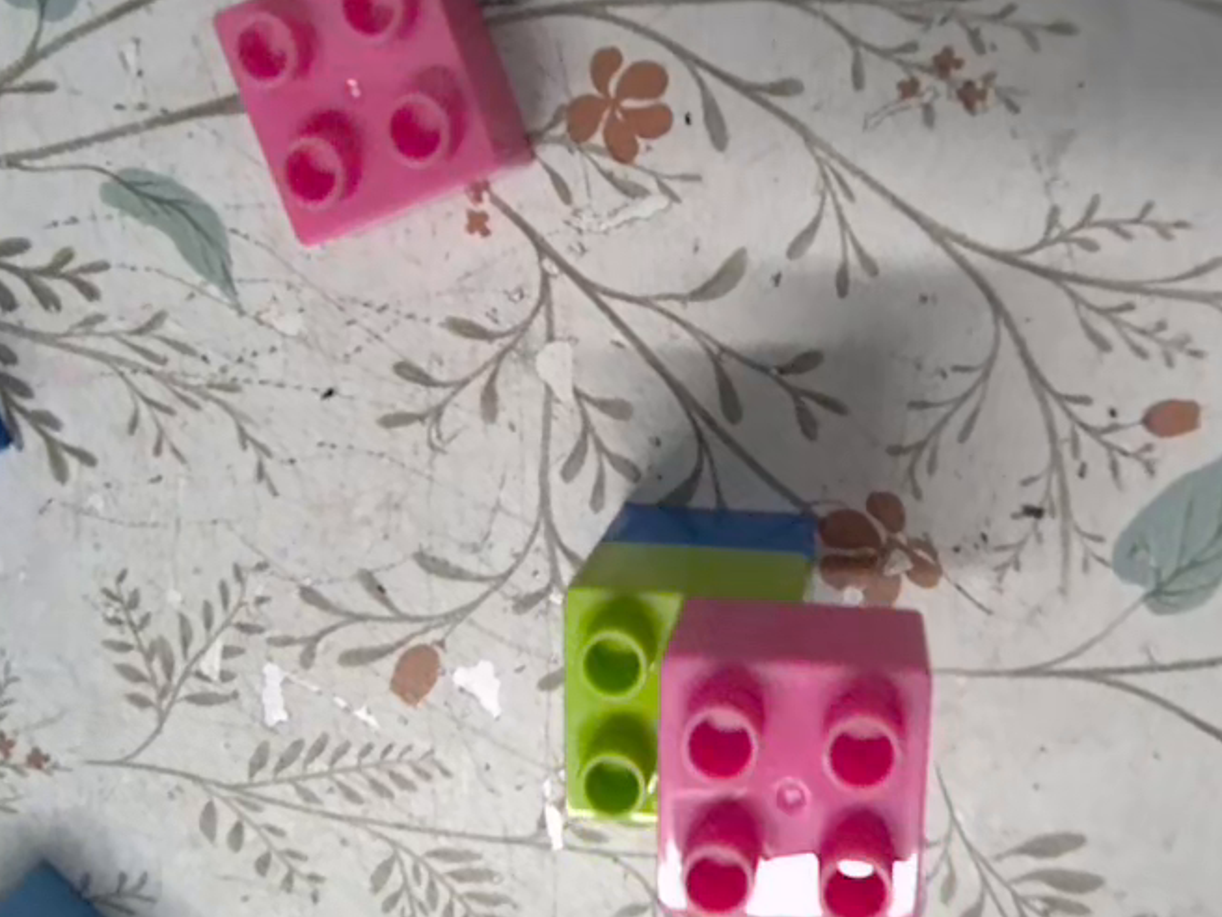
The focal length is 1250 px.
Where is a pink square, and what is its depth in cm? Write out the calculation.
Pixel: (358, 51)
Endpoints: (253, 132), (488, 37)
Apparent span = sqrt((488 - 253)^2 + (132 - 37)^2) = 253 px
True span: about 3.5 cm
Distance from the camera = focal length * true span / apparent span = 1250 * 3.5 / 253 = 17.3 cm
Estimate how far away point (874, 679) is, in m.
0.145
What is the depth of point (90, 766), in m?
0.221
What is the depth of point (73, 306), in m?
0.203
